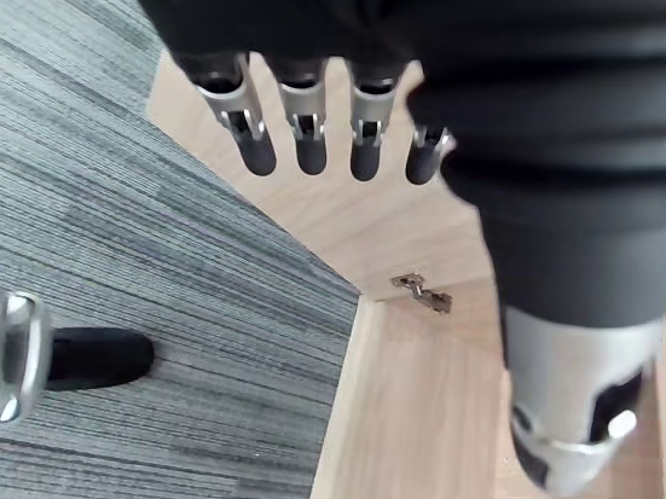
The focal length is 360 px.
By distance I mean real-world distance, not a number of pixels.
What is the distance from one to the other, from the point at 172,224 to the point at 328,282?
0.835 ft

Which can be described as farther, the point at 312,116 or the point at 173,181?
the point at 173,181

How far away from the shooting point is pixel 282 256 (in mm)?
595

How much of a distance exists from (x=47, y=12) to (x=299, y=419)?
2.133 ft

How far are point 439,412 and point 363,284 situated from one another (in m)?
0.260

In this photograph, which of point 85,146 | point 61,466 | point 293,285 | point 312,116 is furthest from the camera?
point 293,285

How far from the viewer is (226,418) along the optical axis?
19.65 inches

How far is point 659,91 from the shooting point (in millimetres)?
35

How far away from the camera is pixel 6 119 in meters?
0.454

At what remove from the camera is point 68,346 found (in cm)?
40.7

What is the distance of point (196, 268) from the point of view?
0.523 metres

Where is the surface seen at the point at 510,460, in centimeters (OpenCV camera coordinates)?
(30.9, 36.9, 60.6)

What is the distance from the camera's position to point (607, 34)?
0.034 metres

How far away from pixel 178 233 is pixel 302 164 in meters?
0.394

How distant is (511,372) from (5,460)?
51.7 centimetres

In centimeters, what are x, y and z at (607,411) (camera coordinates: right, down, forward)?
(3.7, 2.2, 4.6)

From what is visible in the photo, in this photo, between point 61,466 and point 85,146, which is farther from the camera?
point 85,146

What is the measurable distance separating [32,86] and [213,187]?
9.16 inches

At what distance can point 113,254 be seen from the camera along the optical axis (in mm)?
476

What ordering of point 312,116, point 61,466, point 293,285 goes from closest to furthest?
1. point 312,116
2. point 61,466
3. point 293,285

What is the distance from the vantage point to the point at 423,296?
0.525 metres

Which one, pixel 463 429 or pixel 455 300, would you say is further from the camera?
pixel 463 429

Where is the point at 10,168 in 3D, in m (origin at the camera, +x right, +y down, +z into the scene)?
(-0.365, -0.092, 0.444)
